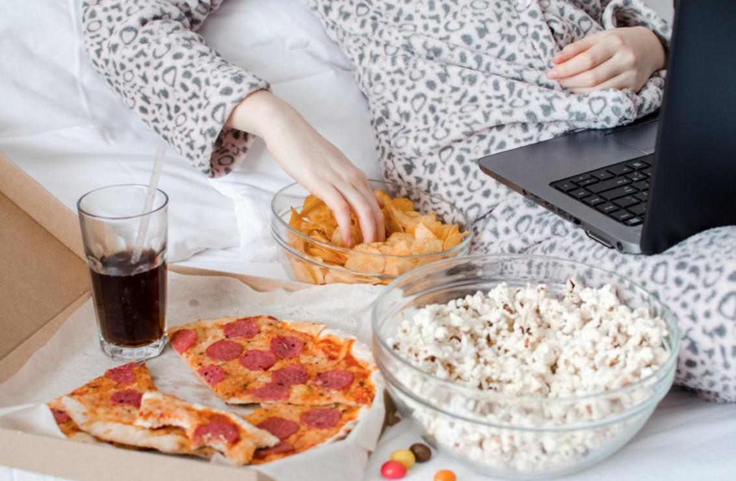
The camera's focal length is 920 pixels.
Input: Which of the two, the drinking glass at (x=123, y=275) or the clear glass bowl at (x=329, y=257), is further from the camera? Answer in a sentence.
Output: Of the drinking glass at (x=123, y=275) and the clear glass bowl at (x=329, y=257), the one farther from the camera is the clear glass bowl.
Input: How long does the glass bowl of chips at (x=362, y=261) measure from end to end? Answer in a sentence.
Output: The real-world length of the glass bowl of chips at (x=362, y=261) comes to approximately 18.9 cm.
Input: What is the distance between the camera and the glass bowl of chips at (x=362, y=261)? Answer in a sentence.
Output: Looking through the camera, the glass bowl of chips at (x=362, y=261) is about 83.5 cm away.
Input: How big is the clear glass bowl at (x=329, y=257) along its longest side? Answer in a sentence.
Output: Tip to tip, the clear glass bowl at (x=329, y=257) measures about 18.4 cm.
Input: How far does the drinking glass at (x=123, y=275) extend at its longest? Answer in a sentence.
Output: The overall length of the drinking glass at (x=123, y=275) works out to 13.8 cm.
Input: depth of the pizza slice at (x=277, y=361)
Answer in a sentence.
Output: Measured from the camera, the pizza slice at (x=277, y=361) is 75.1 cm away.
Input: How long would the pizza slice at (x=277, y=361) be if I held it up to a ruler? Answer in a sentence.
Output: Taking its longest dimension, the pizza slice at (x=277, y=361) measures about 16.9 cm.
